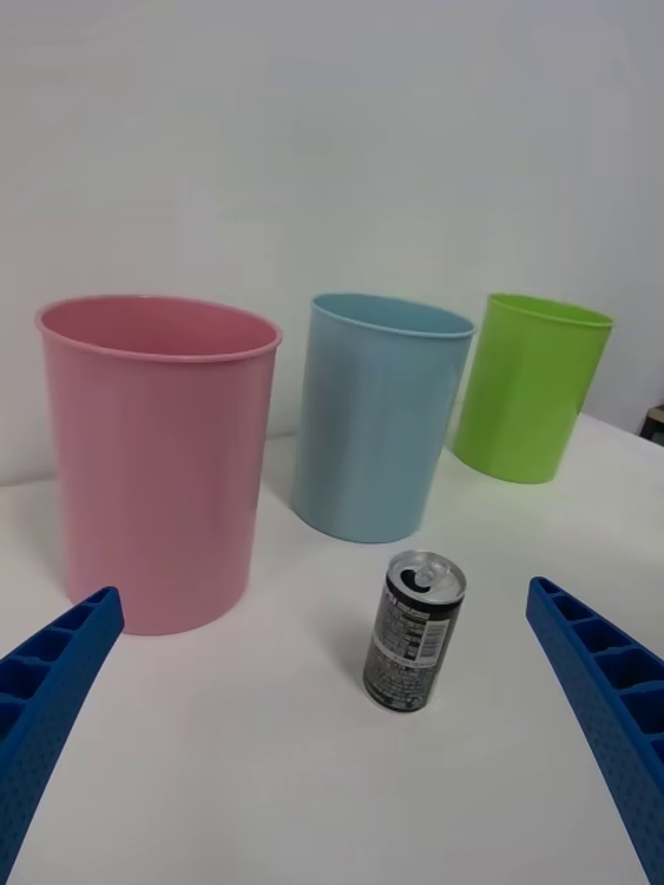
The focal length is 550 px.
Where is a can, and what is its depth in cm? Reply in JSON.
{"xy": [421, 603], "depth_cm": 33.7}
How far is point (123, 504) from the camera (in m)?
0.356
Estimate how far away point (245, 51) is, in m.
0.533
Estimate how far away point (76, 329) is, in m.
0.403
